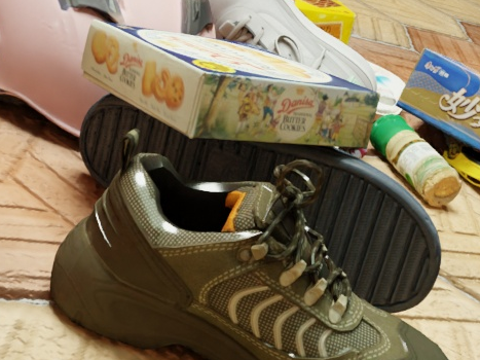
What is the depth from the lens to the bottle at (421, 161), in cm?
89.7
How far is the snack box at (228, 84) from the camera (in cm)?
62.6
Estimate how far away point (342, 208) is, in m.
0.621
